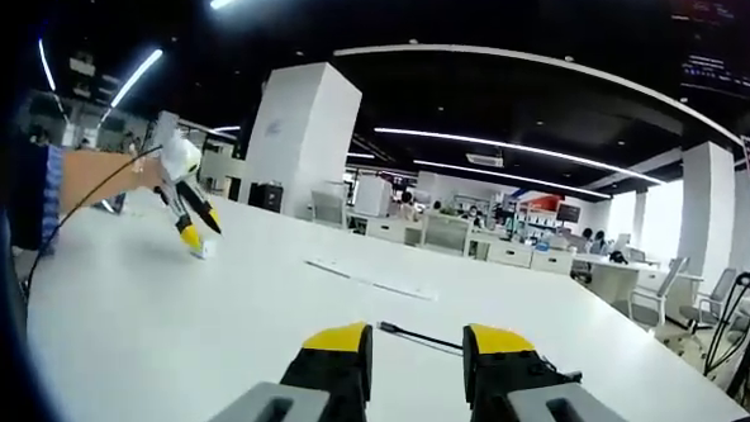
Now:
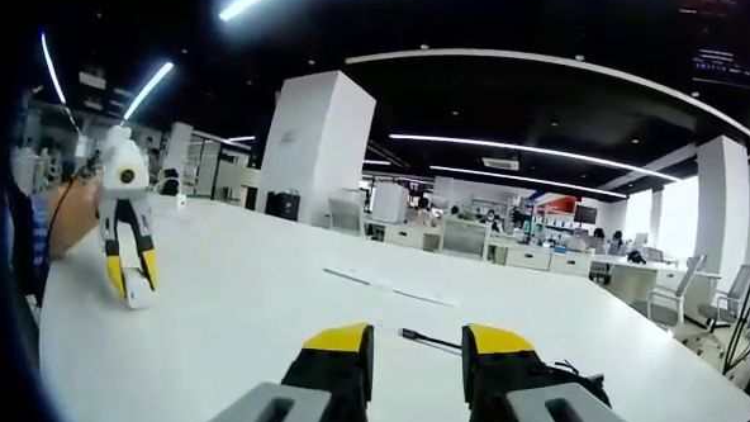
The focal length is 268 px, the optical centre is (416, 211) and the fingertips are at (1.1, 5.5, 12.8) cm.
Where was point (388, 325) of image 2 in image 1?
[374, 320]
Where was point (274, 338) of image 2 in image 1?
[259, 332]
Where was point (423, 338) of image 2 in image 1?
[402, 332]
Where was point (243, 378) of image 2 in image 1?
[232, 376]
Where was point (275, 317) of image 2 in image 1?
[258, 310]
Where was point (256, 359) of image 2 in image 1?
[243, 354]
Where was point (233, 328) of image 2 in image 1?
[218, 321]
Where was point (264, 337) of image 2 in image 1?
[248, 330]
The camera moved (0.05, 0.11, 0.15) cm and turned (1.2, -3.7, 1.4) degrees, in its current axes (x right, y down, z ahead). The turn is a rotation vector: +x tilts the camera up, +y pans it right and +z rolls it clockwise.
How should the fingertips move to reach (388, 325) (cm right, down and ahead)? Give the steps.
In image 1: (374, 320)
Lens distortion: small
With the camera's turn undone = (374, 320) rotated by (-1.2, 3.7, -1.4) degrees = (394, 327)
Disparity in x = 394 - 388 = 6 px, too small to triangulate
Depth ≈ 34.6 cm
Right of the camera ≈ -4.0 cm
Down from the camera ≈ 15.7 cm
From the fingertips = (right, down, depth) - fingertips = (-4.0, 15.7, 34.6) - (1.1, 5.5, 12.8) = (-5.1, 10.2, 21.8) cm
Between the fingers? no
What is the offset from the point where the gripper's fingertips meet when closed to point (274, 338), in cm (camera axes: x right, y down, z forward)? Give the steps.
In image 1: (259, 332)
Lens distortion: too large to triangulate
Depth ≈ 23.5 cm
Right of the camera ≈ -15.4 cm
Down from the camera ≈ 13.7 cm
From the fingertips = (right, down, depth) - fingertips = (-15.4, 13.7, 23.5) - (1.1, 5.5, 12.8) = (-16.5, 8.2, 10.7) cm
Between the fingers? no
